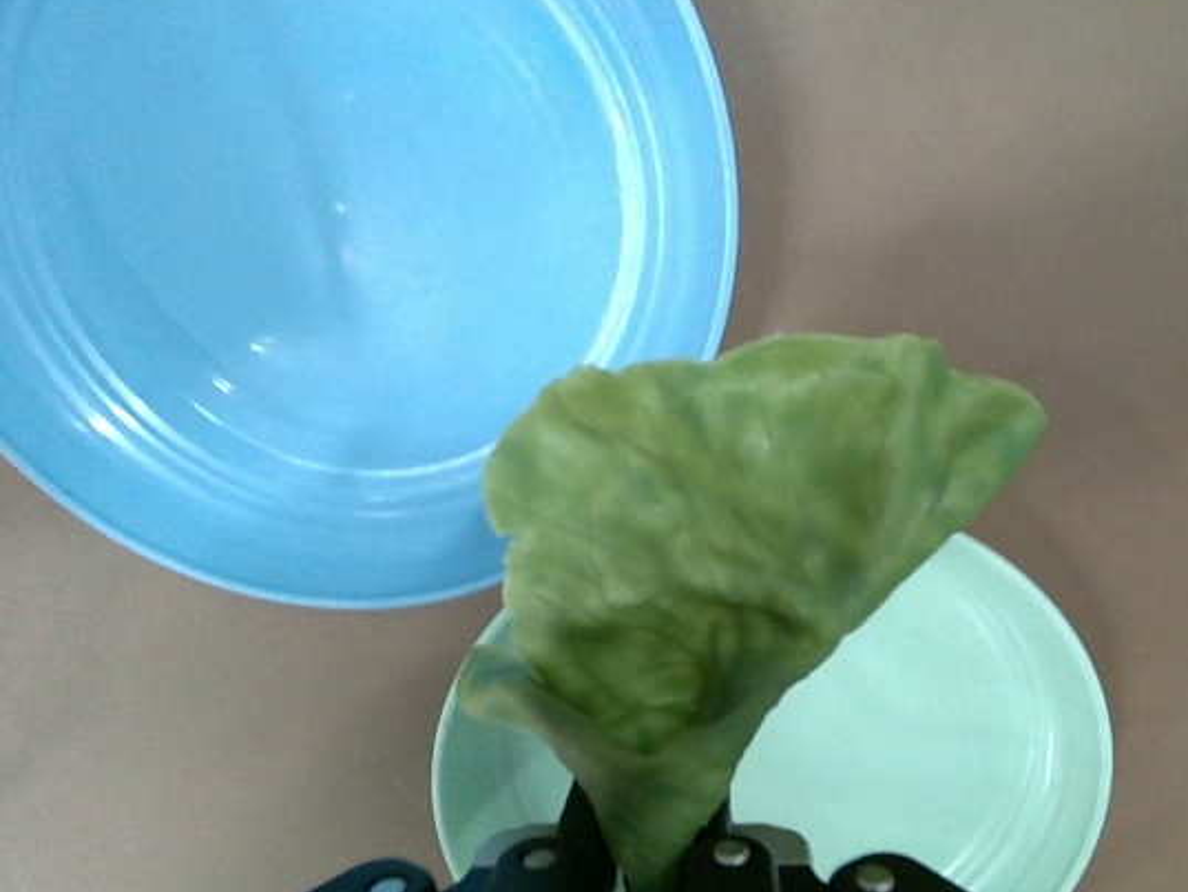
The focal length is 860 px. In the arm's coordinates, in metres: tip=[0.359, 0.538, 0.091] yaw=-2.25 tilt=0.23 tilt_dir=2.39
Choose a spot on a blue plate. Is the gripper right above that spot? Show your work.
Blue plate: at (335, 246)
Going straight down, the gripper lands at: (656, 782)
Error right in the image ≈ -0.085 m
Error up in the image ≈ 0.093 m
Image right, in the arm's axes = (cos(yaw), sin(yaw)) = (cos(-2.25), sin(-2.25)) = (-0.628, -0.778)
Image up, in the arm's axes = (-sin(yaw), cos(yaw)) = (0.778, -0.628)
Move = error right × image right + error up × image up = -0.085 × (-0.628, -0.778) + 0.093 × (0.778, -0.628) = (0.126, 0.008) m
New position = tip + move = (0.359, 0.538) + (0.126, 0.008) = (0.485, 0.546) m
Distance to move = √(0.126² + 0.008²) = 0.126 m
Lined up (within 0.02 m)? 0.126 ≥ 0.02, so no
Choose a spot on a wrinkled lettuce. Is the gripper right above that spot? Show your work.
Wrinkled lettuce: at (731, 556)
Going straight down, the gripper lands at: (656, 782)
Error right in the image ≈ 0.014 m
Error up in the image ≈ 0.059 m
Image right, in the arm's axes = (cos(yaw), sin(yaw)) = (cos(-2.25), sin(-2.25)) = (-0.628, -0.778)
Image up, in the arm's axes = (-sin(yaw), cos(yaw)) = (0.778, -0.628)
Move = error right × image right + error up × image up = 0.014 × (-0.628, -0.778) + 0.059 × (0.778, -0.628) = (0.037, -0.048) m
New position = tip + move = (0.359, 0.538) + (0.037, -0.048) = (0.396, 0.490) m
Distance to move = √(0.037² + (-0.048)²) = 0.061 m
Lined up (within 0.02 m)? 0.061 ≥ 0.02, so no
